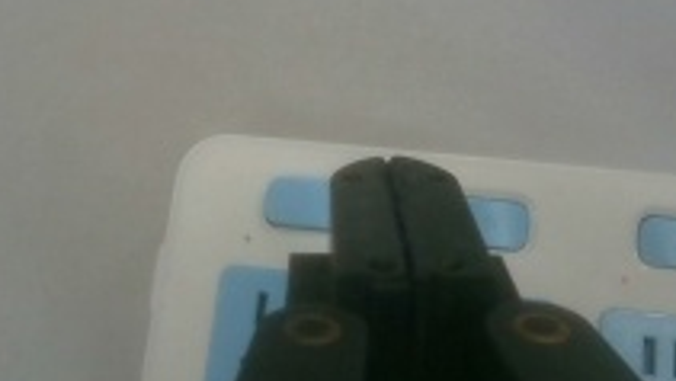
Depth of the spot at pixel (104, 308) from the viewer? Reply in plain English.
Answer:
Around 7.5 inches.
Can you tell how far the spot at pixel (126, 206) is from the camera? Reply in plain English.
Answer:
I'd say 7.7 inches.
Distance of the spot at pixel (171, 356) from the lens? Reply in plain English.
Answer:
Roughly 6.2 inches.
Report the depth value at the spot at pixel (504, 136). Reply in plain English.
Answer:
It's 7.5 inches away.
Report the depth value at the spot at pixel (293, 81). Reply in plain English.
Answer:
Looks like 7.8 inches.
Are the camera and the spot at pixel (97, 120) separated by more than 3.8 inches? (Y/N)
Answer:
Y
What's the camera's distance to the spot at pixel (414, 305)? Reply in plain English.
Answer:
Approximately 3.2 inches.
